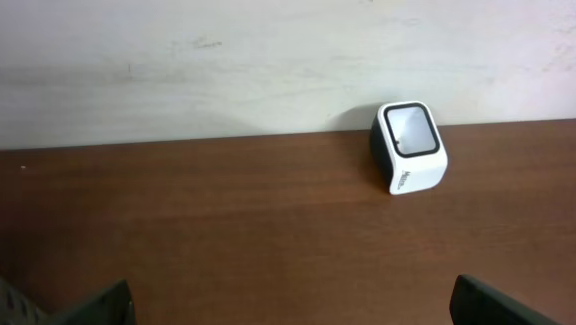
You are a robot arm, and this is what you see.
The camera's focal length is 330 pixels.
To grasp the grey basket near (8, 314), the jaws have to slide left.
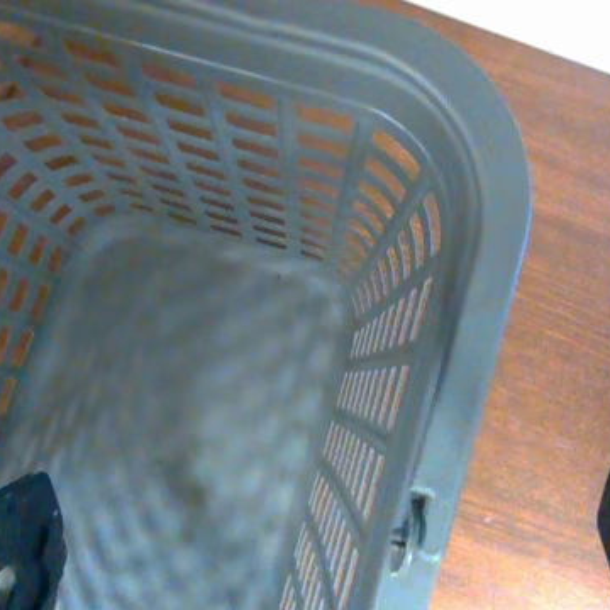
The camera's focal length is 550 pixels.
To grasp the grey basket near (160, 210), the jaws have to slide left.
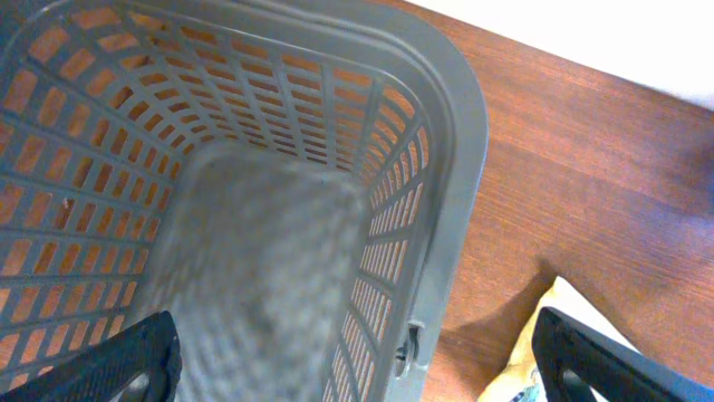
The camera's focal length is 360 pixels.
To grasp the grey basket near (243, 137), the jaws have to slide left.
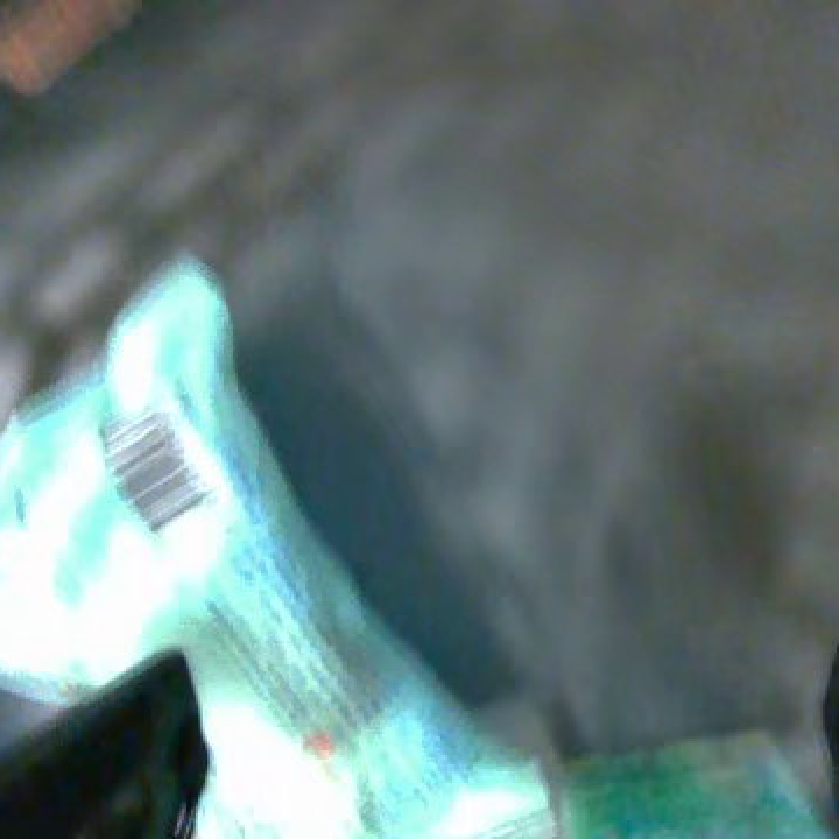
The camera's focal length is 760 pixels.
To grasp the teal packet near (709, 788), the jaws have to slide right.
